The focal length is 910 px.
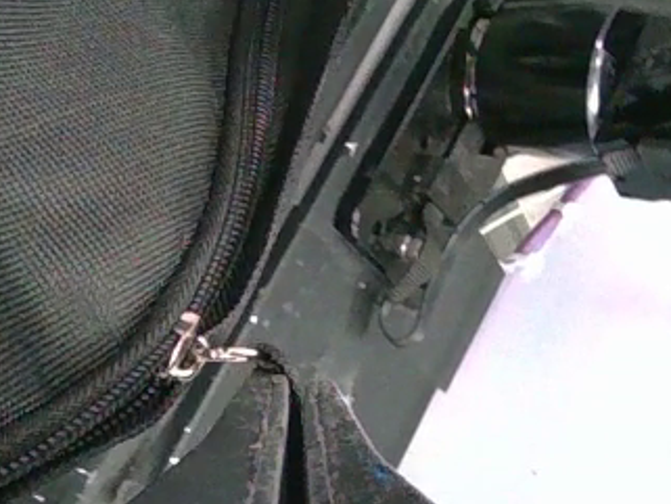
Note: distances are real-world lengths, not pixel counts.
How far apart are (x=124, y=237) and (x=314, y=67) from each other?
0.088 metres

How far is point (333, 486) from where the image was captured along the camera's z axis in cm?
9.3

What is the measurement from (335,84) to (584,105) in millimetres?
87

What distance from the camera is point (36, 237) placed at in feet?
0.781

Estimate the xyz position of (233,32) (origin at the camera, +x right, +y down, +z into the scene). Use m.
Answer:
(-0.032, -0.068, 0.283)

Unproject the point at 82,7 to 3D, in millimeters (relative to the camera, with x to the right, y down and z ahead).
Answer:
(-68, -66, 243)

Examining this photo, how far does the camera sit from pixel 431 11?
0.341m

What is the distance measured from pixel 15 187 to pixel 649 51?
19.3cm

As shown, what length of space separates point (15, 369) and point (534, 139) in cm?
20.6

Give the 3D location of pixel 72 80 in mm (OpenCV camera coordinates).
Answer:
(-71, -46, 243)

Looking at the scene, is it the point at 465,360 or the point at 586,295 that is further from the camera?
the point at 586,295

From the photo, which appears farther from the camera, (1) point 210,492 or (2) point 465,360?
(2) point 465,360

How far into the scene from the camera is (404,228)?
34.9 cm

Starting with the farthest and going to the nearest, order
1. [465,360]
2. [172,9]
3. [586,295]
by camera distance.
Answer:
[586,295] → [465,360] → [172,9]

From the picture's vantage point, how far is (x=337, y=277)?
1.106 feet

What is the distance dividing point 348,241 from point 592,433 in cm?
27.4

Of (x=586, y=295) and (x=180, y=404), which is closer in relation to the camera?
(x=180, y=404)

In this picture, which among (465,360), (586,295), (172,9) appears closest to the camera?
(172,9)

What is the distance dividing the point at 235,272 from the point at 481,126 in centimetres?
12.8

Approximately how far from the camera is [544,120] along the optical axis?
33.4 centimetres

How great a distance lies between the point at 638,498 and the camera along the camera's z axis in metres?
0.615

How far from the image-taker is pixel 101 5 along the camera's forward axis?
24.7cm

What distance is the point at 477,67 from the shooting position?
347mm
